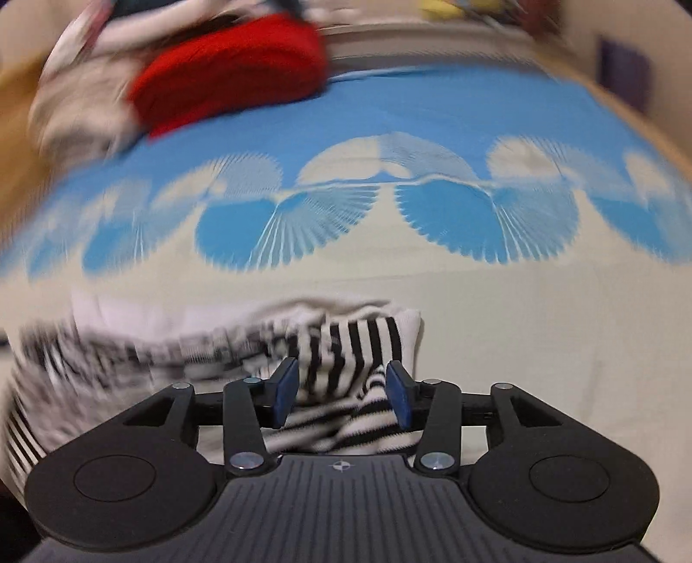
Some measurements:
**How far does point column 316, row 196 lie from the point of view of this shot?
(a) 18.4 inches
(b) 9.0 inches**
a

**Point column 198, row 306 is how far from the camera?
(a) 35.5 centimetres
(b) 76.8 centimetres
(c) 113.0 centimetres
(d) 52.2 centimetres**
a

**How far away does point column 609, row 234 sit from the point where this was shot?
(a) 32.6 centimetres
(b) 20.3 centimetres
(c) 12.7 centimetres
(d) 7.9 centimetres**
a

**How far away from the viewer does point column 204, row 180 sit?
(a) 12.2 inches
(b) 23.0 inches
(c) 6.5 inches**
b

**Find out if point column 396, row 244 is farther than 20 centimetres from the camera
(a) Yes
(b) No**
a

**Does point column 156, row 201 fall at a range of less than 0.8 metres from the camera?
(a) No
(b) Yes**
b

